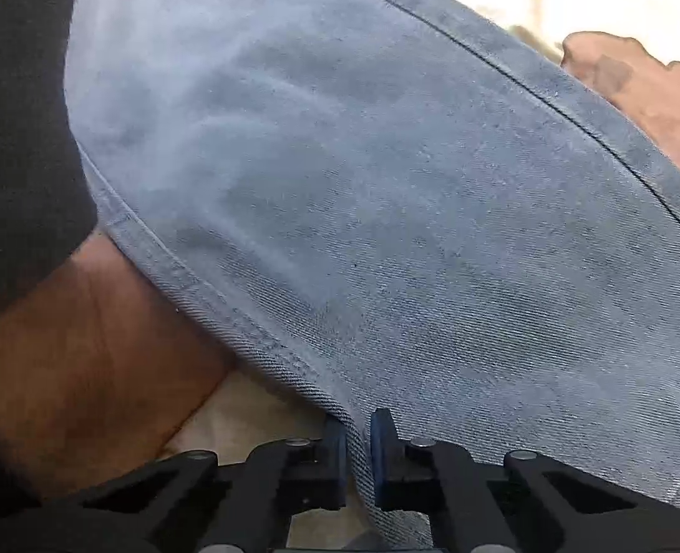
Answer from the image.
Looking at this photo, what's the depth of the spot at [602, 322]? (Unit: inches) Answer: 6.8 in
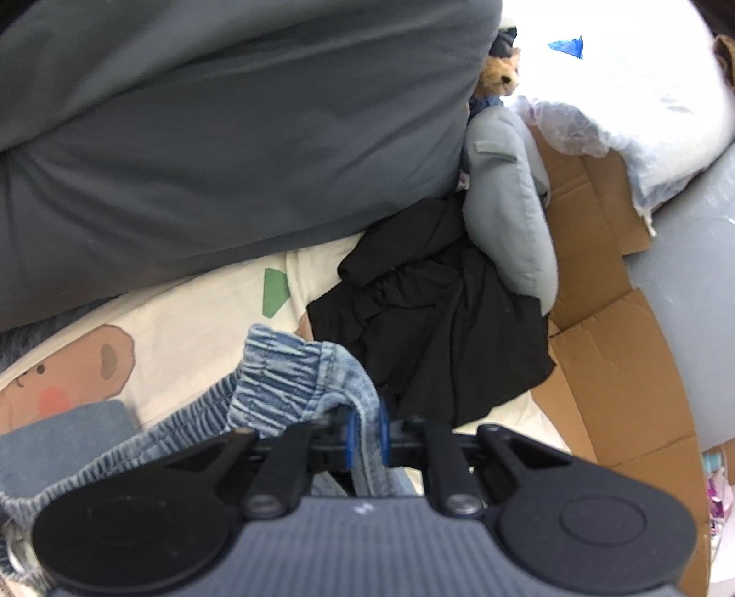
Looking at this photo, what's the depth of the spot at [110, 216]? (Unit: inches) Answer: 7.6 in
